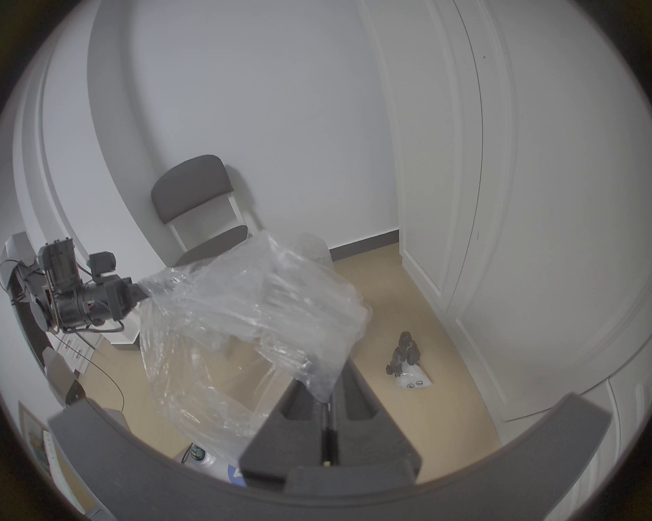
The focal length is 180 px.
**Question:** Give the depth of the surface at x=258, y=225 relative to the camera.
**Answer:** About 88.8 centimeters.

**Question:** distance the surface at x=254, y=155 and the surface at x=258, y=225
**Answer:** About 35.2 centimeters.

**Question:** From this vantage point, how far off is the surface at x=405, y=118?
**Answer:** About 39.6 centimeters.

**Question:** Would you say the surface at x=363, y=144 lies more than 43 centimeters from where the camera is?
**Answer:** Yep.

**Question:** Is the surface at x=412, y=345 nearer the camera than the surface at x=474, y=193, or is it the reverse?
**Answer:** The surface at x=474, y=193.

**Question:** Which lies at the greater depth: the surface at x=453, y=269 or the surface at x=254, y=155?
**Answer:** The surface at x=254, y=155.

